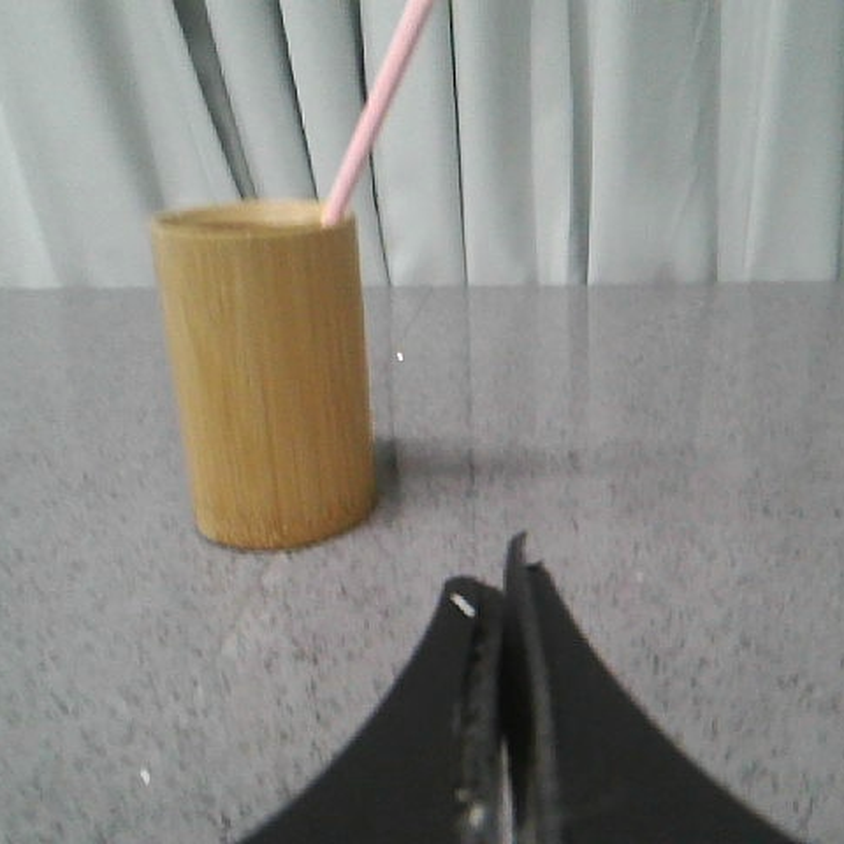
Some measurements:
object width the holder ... 7.7 cm
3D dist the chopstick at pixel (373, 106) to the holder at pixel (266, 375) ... 10.9 cm
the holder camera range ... 33.3 cm
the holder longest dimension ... 15.2 cm
